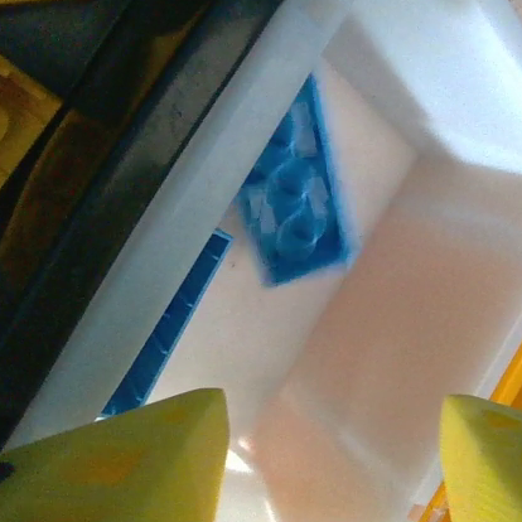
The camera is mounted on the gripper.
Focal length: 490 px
Aligning the TCP with the white bin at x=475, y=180 requires a shift to the right.
In the pointing direction, the distance still to close between the jaws and the white bin is four inches.
